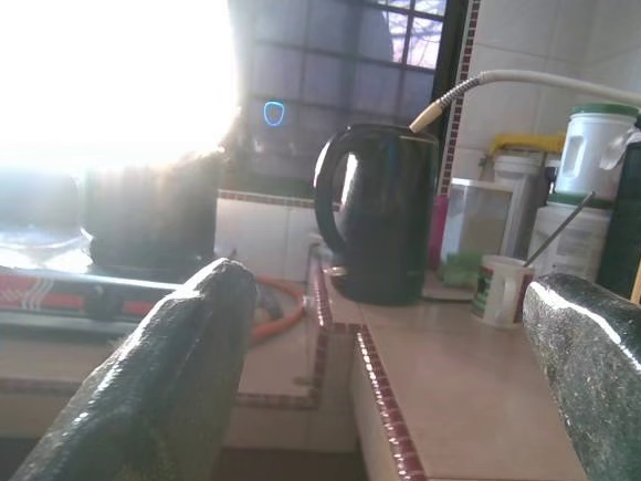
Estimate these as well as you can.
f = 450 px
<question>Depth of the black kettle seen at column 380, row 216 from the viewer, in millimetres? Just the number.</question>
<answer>634</answer>
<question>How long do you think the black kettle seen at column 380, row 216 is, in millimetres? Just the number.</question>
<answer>255</answer>
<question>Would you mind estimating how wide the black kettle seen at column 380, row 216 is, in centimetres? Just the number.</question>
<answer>17.0</answer>
